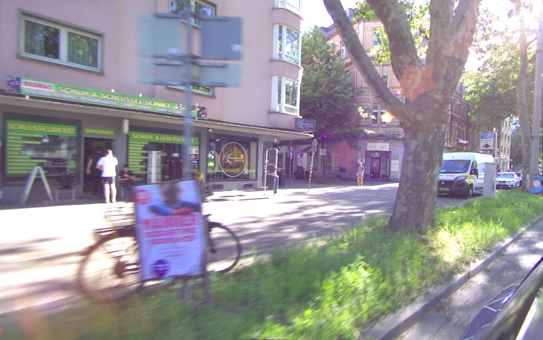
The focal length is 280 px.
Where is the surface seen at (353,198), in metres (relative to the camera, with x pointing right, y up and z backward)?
(3.98, -1.42, -12.95)

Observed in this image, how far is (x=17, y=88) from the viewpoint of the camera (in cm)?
848

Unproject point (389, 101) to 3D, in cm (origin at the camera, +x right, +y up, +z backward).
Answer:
(203, 105, -469)

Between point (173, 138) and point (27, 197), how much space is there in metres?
5.28

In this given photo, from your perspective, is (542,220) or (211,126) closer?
(542,220)

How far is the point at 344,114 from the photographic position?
994 inches

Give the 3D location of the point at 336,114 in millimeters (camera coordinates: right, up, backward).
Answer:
(6387, 4683, -26093)

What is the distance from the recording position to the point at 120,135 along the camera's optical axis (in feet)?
35.5

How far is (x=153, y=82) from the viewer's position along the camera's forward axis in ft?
9.01

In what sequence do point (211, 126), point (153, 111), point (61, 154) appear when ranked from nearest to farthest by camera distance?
point (61, 154), point (153, 111), point (211, 126)

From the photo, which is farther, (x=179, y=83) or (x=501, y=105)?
(x=501, y=105)

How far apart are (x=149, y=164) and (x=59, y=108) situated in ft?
11.3

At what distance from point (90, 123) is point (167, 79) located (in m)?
9.02

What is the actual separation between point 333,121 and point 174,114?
16.8 m

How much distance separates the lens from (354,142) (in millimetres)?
25101

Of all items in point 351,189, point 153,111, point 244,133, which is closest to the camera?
point 153,111

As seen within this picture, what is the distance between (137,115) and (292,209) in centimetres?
658

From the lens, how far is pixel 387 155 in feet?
92.3

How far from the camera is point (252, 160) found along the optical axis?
51.7ft

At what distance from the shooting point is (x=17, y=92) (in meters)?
8.48

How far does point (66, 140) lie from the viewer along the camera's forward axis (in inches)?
384

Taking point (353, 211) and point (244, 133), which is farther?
point (244, 133)

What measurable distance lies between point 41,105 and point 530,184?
21.9 metres
